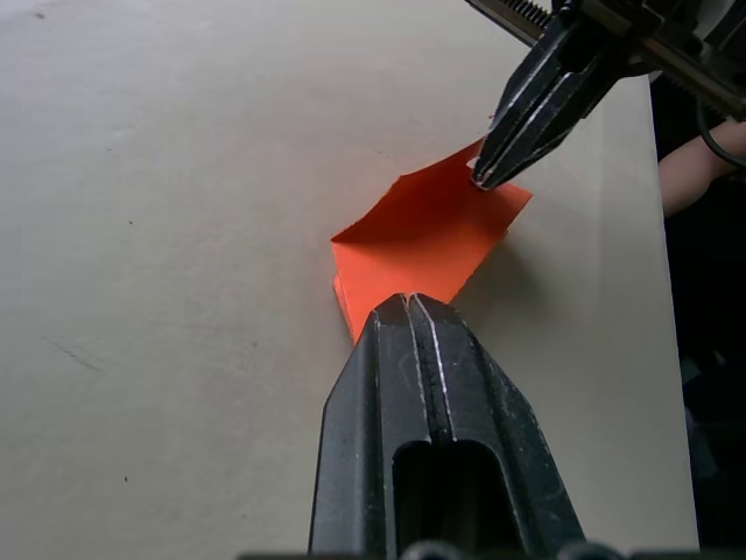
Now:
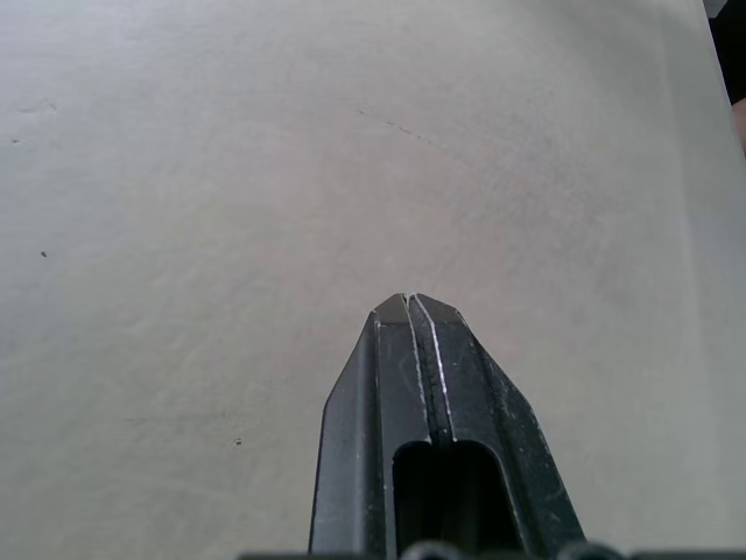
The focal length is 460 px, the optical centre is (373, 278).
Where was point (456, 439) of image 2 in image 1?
on the gripper
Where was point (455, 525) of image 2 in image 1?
on the gripper
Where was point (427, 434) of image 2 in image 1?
on the gripper
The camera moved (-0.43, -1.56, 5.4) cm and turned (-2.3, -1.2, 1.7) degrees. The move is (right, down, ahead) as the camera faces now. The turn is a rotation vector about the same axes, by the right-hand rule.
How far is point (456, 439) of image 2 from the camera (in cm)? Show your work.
Match in image 1: it moves with the camera, so can't triangulate
Estimated depth ≈ 5.9 cm
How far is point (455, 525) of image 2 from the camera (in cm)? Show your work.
Match in image 1: it moves with the camera, so can't triangulate
Estimated depth ≈ 6.1 cm
